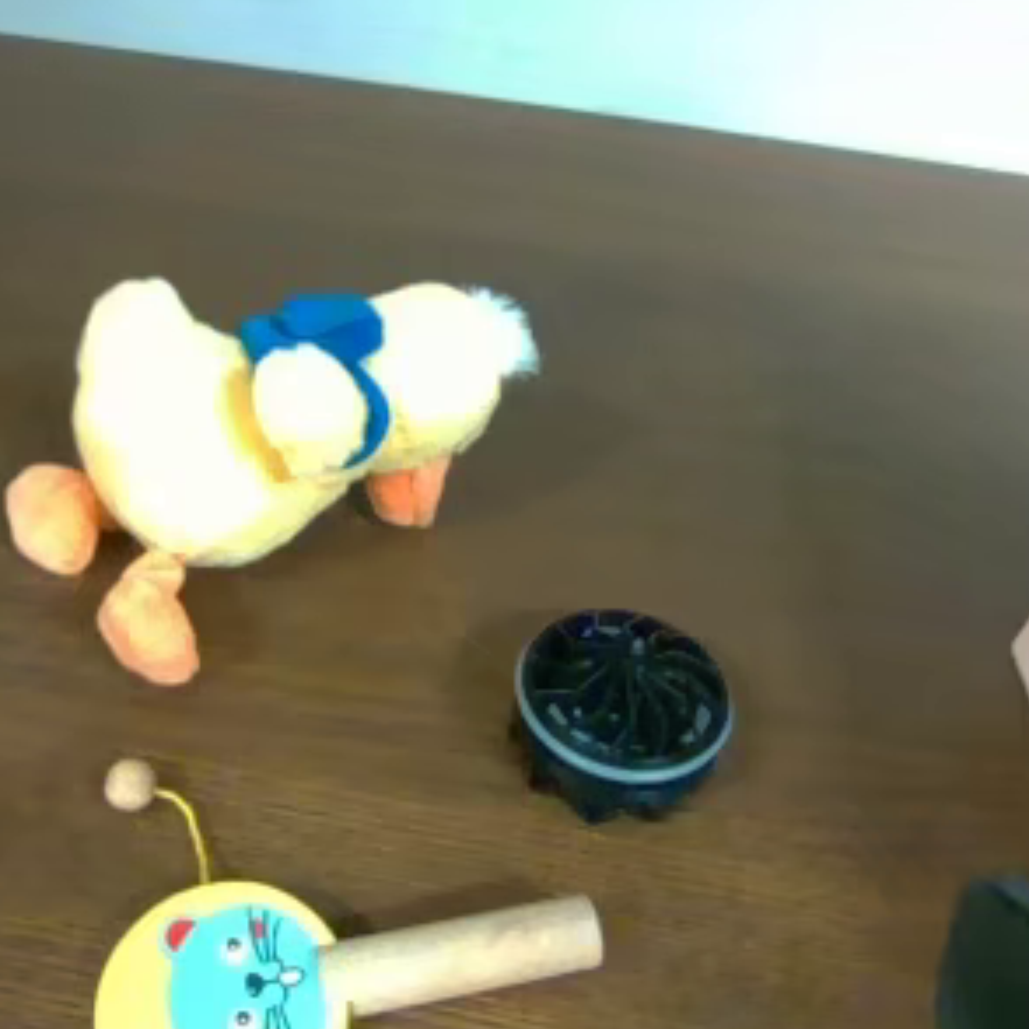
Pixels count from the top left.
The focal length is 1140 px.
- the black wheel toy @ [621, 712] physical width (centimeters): 5.1
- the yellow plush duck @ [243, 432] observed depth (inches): 11.0
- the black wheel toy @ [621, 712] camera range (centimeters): 26.7
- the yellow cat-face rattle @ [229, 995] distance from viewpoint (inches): 8.7
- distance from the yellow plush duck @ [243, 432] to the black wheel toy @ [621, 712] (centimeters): 11.3
